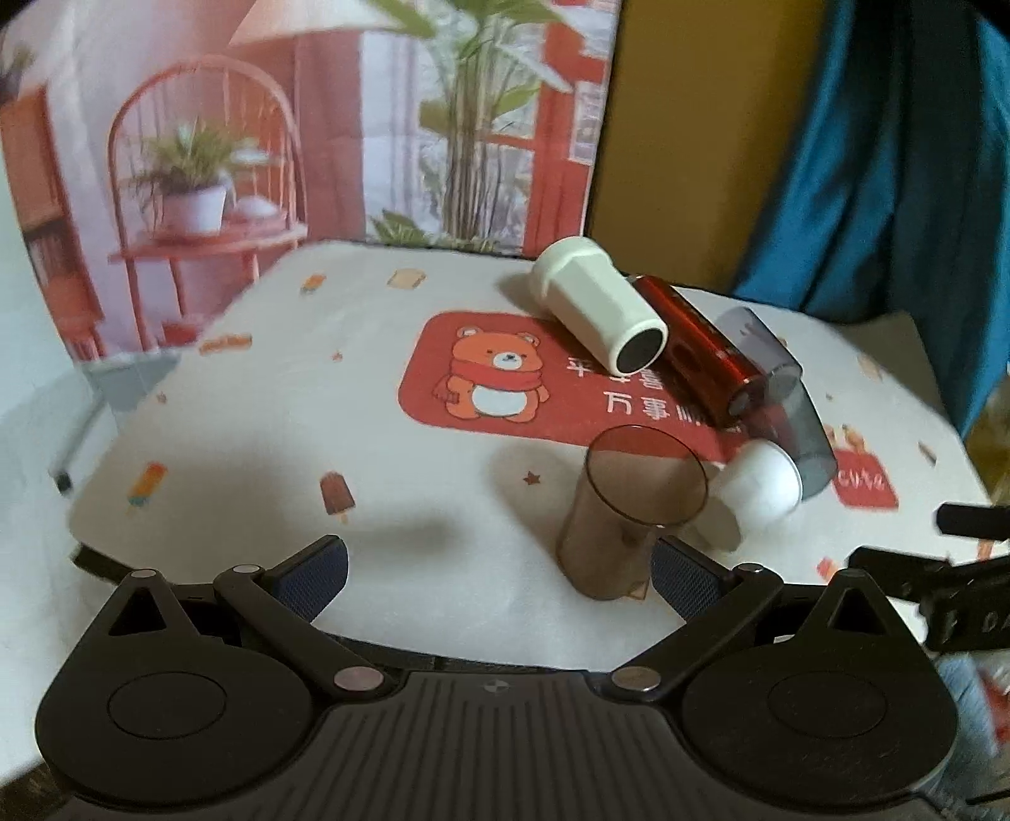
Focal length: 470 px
Which one's further back, the red bear-print panel or the small white cup seen at x=761, y=483?
A. the red bear-print panel
B. the small white cup
A
Which is at a greater distance from the camera, the white patterned tablecloth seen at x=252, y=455 or the cream faceted plastic cup seen at x=597, y=312?
A. the cream faceted plastic cup
B. the white patterned tablecloth
A
Whats the length of the cream faceted plastic cup seen at x=597, y=312
A. 3 in
B. 6 in
C. 4 in
D. 2 in
B
